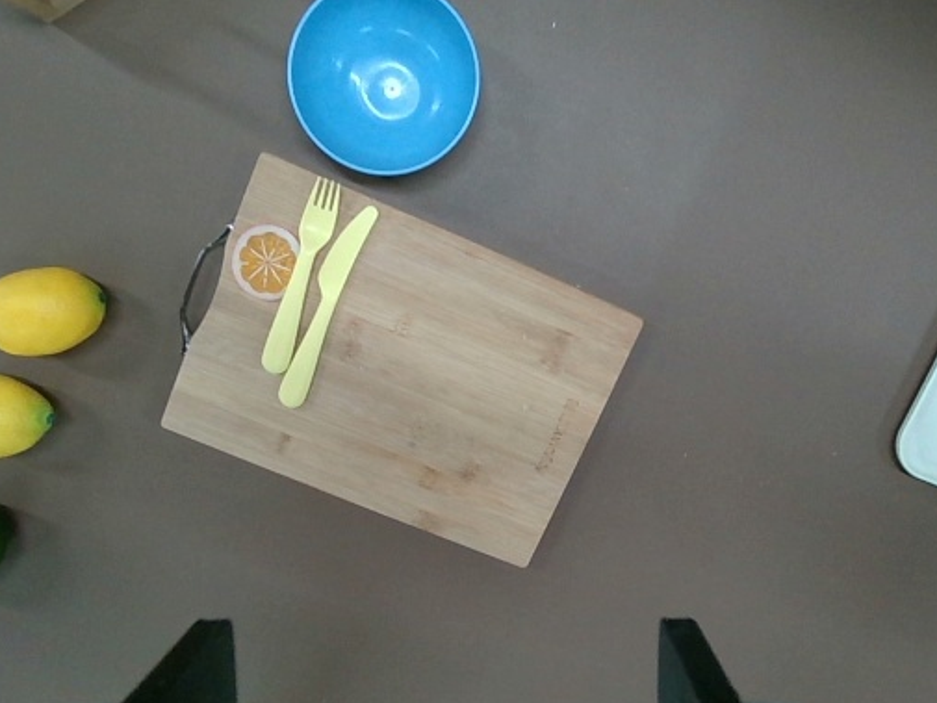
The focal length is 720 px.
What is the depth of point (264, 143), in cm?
55.5
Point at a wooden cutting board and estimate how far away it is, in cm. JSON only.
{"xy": [431, 392], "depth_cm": 58.7}
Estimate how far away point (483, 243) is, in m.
0.581
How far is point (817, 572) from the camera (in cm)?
65.3
